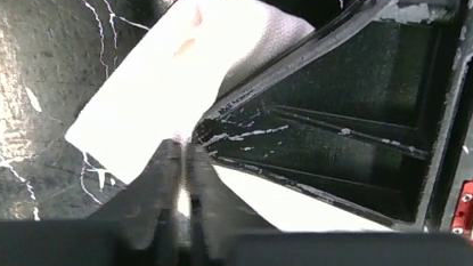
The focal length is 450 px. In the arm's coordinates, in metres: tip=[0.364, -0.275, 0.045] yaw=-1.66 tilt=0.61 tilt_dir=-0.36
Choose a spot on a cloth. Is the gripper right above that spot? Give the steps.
Cloth: at (219, 34)
Where the gripper would land: (177, 132)
Offset right in the picture ≈ 0.016 m
Offset up in the picture ≈ 0.037 m
Picture right, in the arm's axes = (cos(yaw), sin(yaw)) = (cos(-1.66), sin(-1.66)) = (-0.089, -0.996)
Picture up, in the arm's axes = (-sin(yaw), cos(yaw)) = (0.996, -0.089)
Move = offset right · picture right + offset up · picture up = 0.016 · (-0.089, -0.996) + 0.037 · (0.996, -0.089) = (0.035, -0.019) m
New position = tip + move = (0.364, -0.275) + (0.035, -0.019) = (0.399, -0.294) m
Length of the move = √(0.035² + (-0.019)²) = 0.040 m
Lined up (within 0.02 m)? 0.040 ≥ 0.02, so no
